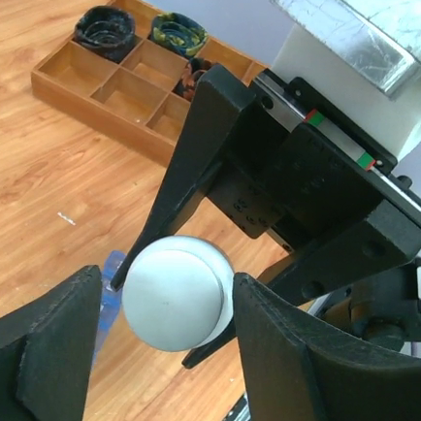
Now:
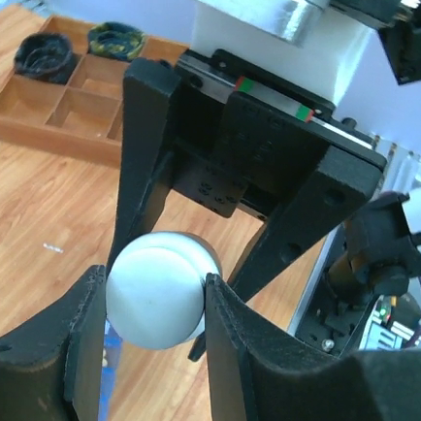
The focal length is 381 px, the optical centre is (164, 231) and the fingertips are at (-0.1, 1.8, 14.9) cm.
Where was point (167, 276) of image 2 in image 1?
[189, 280]
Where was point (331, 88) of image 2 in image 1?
[399, 144]
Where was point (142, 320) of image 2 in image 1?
[156, 318]
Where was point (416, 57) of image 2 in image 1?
out of view
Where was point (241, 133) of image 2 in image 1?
[296, 163]
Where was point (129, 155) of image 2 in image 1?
[181, 156]
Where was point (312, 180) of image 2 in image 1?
[357, 228]
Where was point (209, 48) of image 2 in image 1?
[288, 74]
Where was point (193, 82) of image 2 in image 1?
[264, 102]
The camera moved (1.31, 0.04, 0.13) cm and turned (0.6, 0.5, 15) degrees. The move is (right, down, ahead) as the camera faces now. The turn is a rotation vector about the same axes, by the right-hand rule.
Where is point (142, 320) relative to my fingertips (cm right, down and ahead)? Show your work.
Match in image 1: (156, 318)
Lens distortion: small
Corrected for the turn = (156, 318) rotated by (-0.6, -0.5, -15) degrees = (176, 322)
Disparity in x = 176 − 142 = 34 px
Pixels from centre = 176 − 164 = 12 px
Depth = (focal length × move right − pixels from centre × move ahead) ÷ disparity = (381 × 1.31 − 12 × 0.13) ÷ 34 = (499.11 − 1.56) ÷ 34 = 497.55 ÷ 34 = 14.6 cm
Right of the camera = (x − centre x) × depth ÷ focal length = (142 − 164) × 14.6 ÷ 381 = -0.8 cm
Down from the camera = (y − centre y) × depth ÷ focal length = (320 − 231) × 14.6 ÷ 381 = 3.4 cm
Offset = (right, down, depth) − fingertips = (-0.8, 3.4, 14.6) − (-0.1, 1.8, 14.9) = (-0.7, 1.6, -0.3) cm
Between the fingers? yes
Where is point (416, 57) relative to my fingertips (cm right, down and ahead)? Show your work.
Match in image 1: out of view, so can't triangulate
Depth by eye ≈ 17.4 cm
Right of the camera ≈ 11.7 cm
Down from the camera ≈ -8.1 cm
Offset = (right, down, depth) − fingertips = (11.7, -8.1, 17.4) − (-0.1, 1.8, 14.9) = (11.8, -9.9, 2.5) cm
Between the fingers? no
